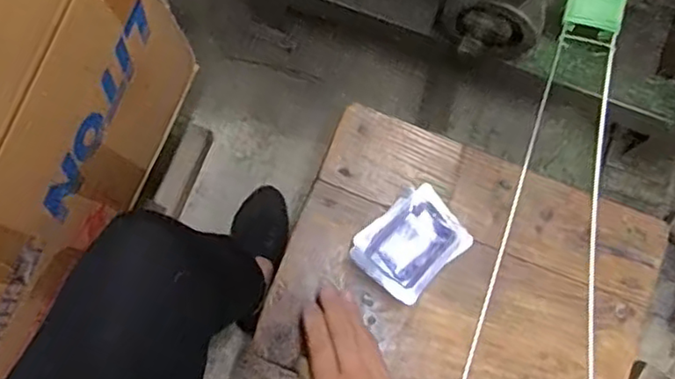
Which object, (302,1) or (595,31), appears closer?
(595,31)

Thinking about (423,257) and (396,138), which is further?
(396,138)

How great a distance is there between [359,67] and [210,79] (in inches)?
10.04

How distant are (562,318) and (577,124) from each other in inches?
23.17

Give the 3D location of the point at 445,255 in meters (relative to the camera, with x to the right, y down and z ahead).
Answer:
(0.092, 0.056, 0.532)

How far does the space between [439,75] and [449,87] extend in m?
0.027

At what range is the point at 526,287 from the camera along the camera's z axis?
55.7cm

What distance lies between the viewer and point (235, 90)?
106.9cm

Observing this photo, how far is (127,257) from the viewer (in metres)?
0.553

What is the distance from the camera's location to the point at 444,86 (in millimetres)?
1054

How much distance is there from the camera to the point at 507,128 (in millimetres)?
1059

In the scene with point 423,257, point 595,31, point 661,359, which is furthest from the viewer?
point 661,359

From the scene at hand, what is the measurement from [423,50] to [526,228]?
0.556 m

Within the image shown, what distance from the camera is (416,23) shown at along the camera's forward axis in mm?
1059

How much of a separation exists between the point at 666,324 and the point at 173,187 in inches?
33.09

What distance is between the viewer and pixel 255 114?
3.521 feet

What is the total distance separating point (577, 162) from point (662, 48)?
0.267 meters

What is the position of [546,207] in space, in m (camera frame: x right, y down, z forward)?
(0.194, 0.016, 0.582)

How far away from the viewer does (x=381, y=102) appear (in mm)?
1082

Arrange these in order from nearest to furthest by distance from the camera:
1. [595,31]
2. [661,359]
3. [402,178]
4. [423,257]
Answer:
[595,31], [423,257], [402,178], [661,359]

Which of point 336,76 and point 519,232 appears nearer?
point 519,232

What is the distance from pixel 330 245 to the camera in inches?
21.99

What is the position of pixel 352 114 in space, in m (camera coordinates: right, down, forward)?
(0.014, -0.070, 0.587)
